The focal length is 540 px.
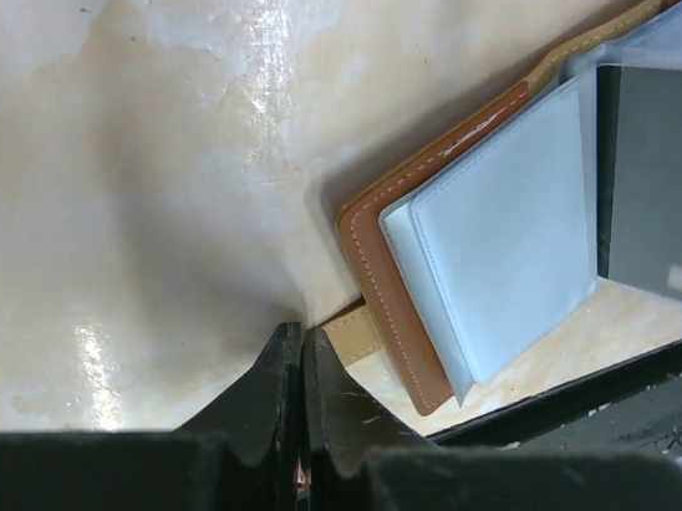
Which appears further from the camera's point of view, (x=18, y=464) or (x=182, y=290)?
(x=182, y=290)

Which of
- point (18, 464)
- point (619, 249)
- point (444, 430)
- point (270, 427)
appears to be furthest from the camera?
point (444, 430)

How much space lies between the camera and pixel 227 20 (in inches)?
3.84

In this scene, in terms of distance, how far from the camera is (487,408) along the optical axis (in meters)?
0.23

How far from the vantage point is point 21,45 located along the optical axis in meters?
0.08

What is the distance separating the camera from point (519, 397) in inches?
9.52

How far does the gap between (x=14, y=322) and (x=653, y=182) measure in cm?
16.6

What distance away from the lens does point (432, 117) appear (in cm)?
13.3

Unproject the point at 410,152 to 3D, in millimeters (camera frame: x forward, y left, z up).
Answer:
(135, -17, 25)

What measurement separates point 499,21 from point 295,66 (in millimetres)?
52

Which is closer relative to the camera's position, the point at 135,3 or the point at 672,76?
the point at 135,3

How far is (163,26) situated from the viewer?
93 mm

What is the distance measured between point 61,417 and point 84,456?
11.3 centimetres

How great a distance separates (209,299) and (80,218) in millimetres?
37

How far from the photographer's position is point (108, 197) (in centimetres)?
10.4

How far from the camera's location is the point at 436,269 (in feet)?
0.47

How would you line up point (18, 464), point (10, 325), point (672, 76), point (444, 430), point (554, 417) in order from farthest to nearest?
point (554, 417) → point (444, 430) → point (672, 76) → point (10, 325) → point (18, 464)

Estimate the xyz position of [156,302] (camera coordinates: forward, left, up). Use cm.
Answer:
(12.2, 4.3, -1.1)

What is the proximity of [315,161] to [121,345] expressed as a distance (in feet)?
0.21

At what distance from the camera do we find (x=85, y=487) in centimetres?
3.0

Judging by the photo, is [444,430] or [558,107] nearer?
[558,107]

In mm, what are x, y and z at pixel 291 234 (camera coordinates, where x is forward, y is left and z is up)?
(131, 12, 5)

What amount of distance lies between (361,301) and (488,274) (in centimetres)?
3.7
